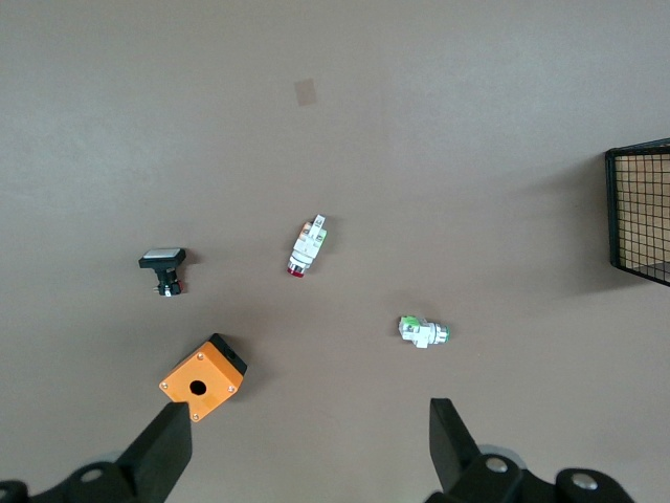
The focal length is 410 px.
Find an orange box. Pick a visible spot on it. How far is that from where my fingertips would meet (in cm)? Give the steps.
Where the fingertips would meet: at (312, 409), depth ≈ 16.4 cm
Orange box: at (207, 377), depth ≈ 51.4 cm
Forward = object depth - fingertip depth = 51.4 - 16.4 = 35.0 cm
Right of the fingertips ≈ -15.5 cm
Down from the fingertips ≈ 9.2 cm
Straight-line distance = √(forward² + right² + down²) = √(35.0² + (-15.5)² + 9.2²) = 39.4 cm
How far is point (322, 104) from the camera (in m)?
0.505
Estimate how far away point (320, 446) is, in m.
0.611
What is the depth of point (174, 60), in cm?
49.3
